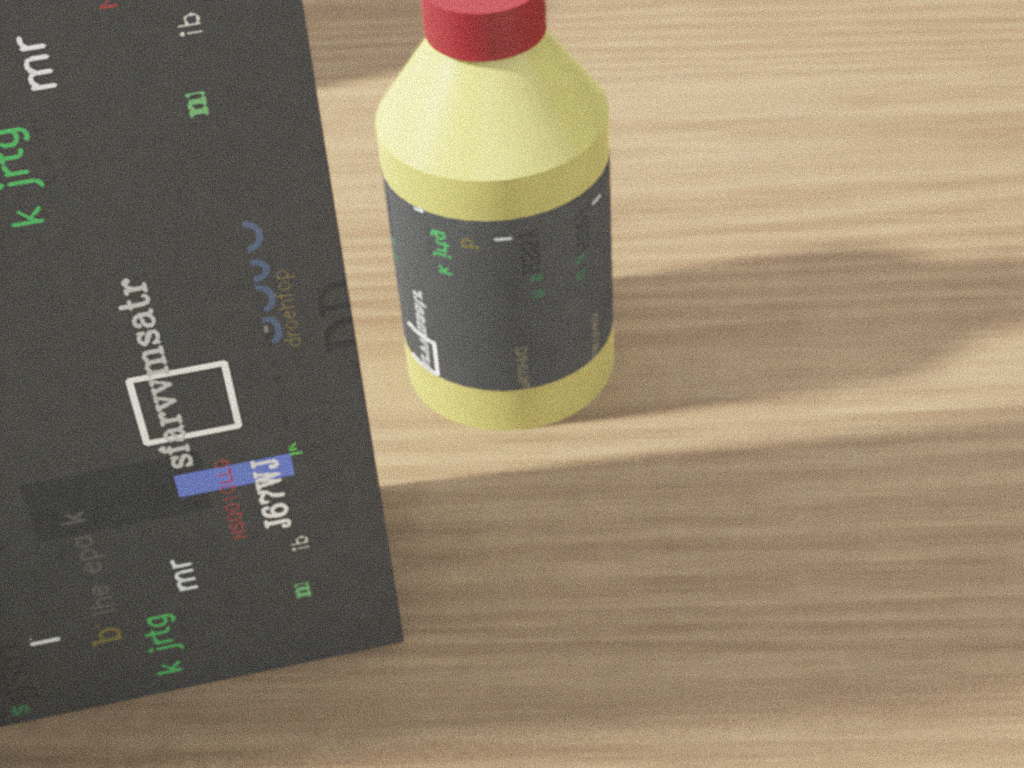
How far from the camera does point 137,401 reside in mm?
338

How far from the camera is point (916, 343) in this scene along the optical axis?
476 mm

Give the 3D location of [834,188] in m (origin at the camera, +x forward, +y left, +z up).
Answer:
(0.533, -0.103, 0.063)

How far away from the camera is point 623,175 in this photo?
21.43 inches

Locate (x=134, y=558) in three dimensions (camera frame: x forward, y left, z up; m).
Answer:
(0.367, 0.083, -0.038)

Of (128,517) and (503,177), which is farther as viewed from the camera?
(503,177)

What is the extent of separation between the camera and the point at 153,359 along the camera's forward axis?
331 mm

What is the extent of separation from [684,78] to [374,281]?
14.8 centimetres

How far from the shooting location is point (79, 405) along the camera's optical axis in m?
0.34

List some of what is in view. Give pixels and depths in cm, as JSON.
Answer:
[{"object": "bottle", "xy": [499, 217], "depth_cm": 41.0}]

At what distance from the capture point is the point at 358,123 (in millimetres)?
576

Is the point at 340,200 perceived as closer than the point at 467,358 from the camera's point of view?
No

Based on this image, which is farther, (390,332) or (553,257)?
(390,332)

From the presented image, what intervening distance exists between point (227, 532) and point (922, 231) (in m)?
0.25

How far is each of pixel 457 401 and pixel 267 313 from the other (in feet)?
0.43

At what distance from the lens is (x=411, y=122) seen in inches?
16.09

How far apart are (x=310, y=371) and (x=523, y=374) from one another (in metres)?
0.11

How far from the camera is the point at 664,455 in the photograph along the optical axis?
1.473 ft
